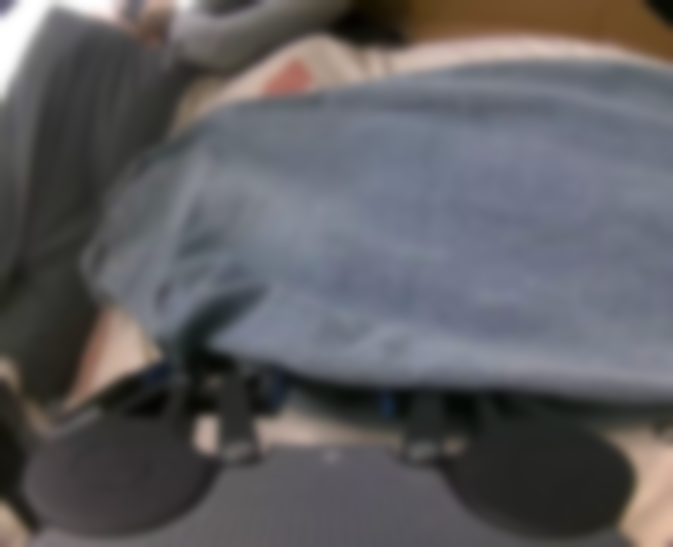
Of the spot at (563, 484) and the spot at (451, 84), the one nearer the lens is the spot at (563, 484).
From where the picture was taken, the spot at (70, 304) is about 39 centimetres away.
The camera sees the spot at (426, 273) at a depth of 14 centimetres.
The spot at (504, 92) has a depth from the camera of 16 centimetres.
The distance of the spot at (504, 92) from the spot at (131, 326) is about 45 centimetres.
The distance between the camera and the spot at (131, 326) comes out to 33 centimetres.
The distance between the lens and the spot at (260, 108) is 27 centimetres.
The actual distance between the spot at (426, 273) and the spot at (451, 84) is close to 16 centimetres.
